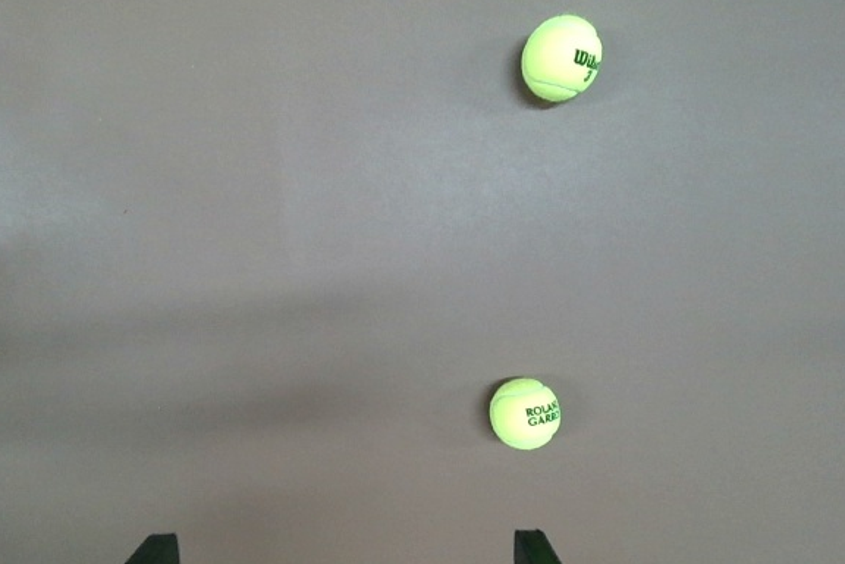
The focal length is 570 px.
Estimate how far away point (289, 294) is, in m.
0.57
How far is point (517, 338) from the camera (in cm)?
57.2
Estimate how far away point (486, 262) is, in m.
0.56
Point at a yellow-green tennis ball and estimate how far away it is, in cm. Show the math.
Pixel: (562, 56)
Edges: (535, 31), (589, 85)
Size in pixels = sqrt((589 - 535)**2 + (85 - 31)**2) = 76 px
Real size ~ 6.4 cm
Depth = focal length * real size / size in pixels = 570 * 6.4 / 76 = 48.0 cm
